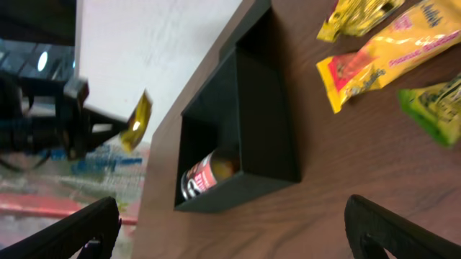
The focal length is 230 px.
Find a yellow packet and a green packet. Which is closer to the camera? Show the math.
Yellow packet: pixel (421, 33), depth: about 17.2 cm
Green packet: pixel (431, 103), depth: about 14.5 cm
Comparison: 14.5 < 17.2
Closer to the camera: green packet
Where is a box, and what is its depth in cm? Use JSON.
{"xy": [245, 114], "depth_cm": 26.3}
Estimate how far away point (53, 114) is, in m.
0.34
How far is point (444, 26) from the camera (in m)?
0.16
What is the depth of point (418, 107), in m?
0.15
